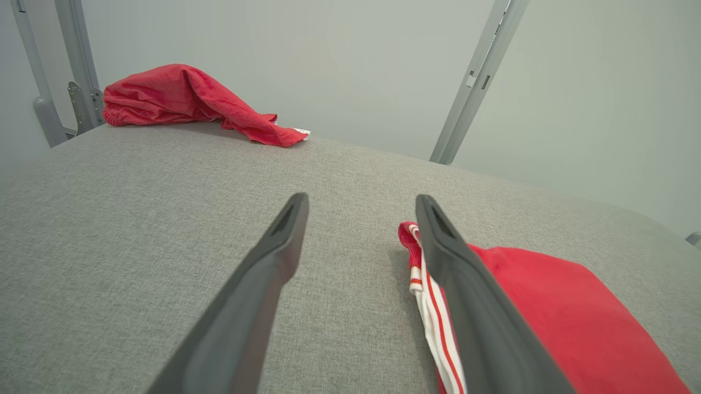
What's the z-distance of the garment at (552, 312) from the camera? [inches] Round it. 8
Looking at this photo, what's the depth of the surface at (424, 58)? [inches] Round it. 26
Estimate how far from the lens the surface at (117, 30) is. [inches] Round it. 25
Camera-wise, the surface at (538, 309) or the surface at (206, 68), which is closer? surface at (538, 309)
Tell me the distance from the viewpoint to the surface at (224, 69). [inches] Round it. 27
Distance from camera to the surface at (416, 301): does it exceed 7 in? yes
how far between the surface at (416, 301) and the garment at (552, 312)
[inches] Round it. 4
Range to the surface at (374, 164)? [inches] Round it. 16
